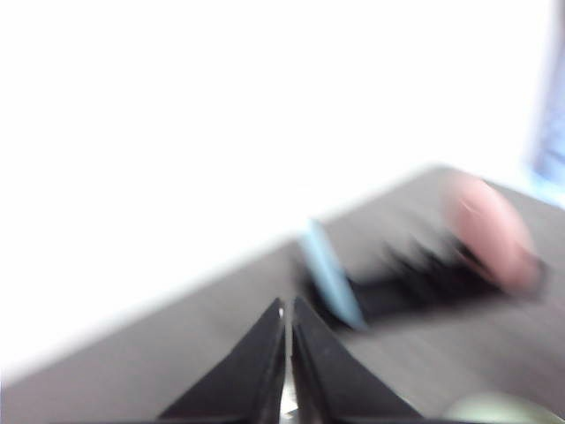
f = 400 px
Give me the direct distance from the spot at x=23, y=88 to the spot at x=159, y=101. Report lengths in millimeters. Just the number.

190

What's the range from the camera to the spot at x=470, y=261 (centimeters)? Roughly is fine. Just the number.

77

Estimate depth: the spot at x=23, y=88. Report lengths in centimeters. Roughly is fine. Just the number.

56

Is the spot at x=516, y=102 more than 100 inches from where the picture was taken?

no

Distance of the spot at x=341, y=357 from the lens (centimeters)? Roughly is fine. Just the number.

9

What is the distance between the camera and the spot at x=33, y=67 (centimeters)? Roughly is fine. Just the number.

56

